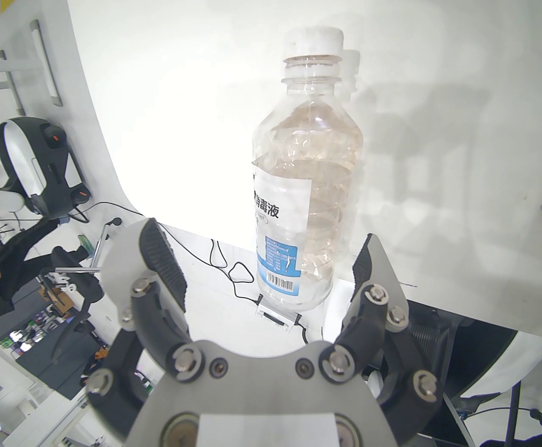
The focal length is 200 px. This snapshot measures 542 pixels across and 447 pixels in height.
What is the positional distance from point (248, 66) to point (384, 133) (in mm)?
108

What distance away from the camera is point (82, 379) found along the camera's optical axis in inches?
162.03

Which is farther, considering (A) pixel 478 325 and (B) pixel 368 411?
(A) pixel 478 325

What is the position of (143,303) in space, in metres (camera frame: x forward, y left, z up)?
(0.075, 0.046, -0.030)

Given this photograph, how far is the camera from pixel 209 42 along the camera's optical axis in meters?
0.146

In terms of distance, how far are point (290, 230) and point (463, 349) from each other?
2.620 feet

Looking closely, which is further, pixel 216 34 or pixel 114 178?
pixel 114 178

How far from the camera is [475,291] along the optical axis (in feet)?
0.507

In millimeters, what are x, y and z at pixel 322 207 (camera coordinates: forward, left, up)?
(111, -32, 10)

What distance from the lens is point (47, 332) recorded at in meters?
3.576

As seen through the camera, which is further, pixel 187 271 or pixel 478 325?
pixel 187 271

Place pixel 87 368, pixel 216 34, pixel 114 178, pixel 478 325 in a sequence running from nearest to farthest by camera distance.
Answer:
pixel 216 34
pixel 478 325
pixel 114 178
pixel 87 368

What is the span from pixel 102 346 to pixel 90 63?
627.2 cm

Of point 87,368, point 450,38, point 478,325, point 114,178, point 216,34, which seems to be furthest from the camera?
point 87,368

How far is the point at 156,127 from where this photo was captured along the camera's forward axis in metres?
0.208

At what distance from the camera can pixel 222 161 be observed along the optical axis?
0.640 ft

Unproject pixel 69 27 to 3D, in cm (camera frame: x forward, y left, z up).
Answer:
(85.7, 97.2, 98.8)

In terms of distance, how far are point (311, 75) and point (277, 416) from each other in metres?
0.124

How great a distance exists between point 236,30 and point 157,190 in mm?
192

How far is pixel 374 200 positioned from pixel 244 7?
0.164 metres

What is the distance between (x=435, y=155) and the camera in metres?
0.124

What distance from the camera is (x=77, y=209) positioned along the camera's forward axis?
1.657 metres

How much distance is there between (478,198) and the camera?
0.125 m
